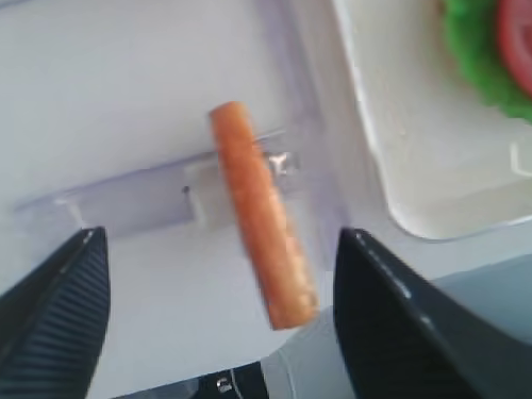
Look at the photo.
Work out how far left or right the tomato slice near x=529, y=3 is from the claw. No need to be exact. right 14 centimeters
fingertips to the tomato slice near x=529, y=3, forward component along the gripper's pointing direction only? No need to be exact. 13 centimeters
wrist view, fingers at the tomato slice near x=529, y=3, up or down? up
